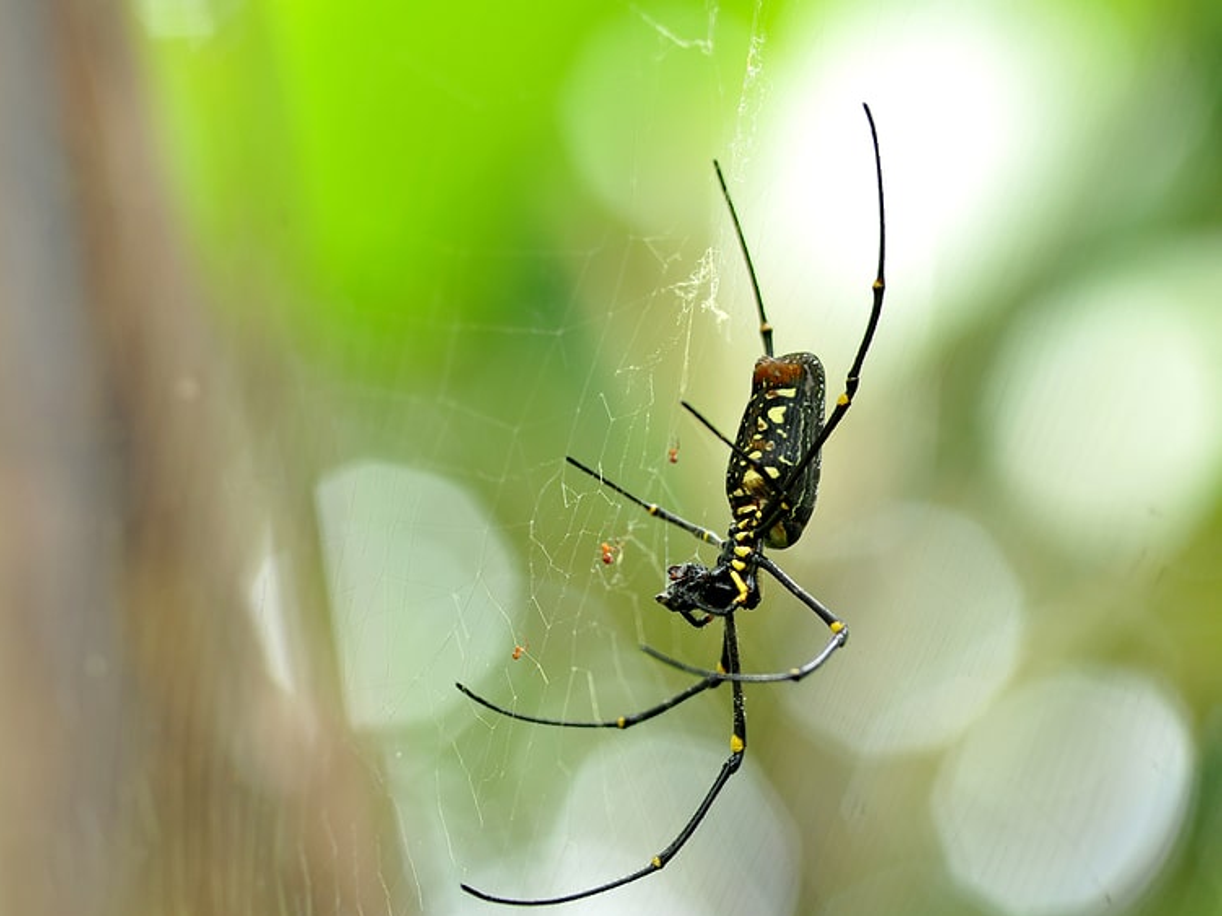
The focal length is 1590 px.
Quick question, how long is the spider at pixel column 754, row 527, in centimeters? A rough figure will do. 12 centimetres
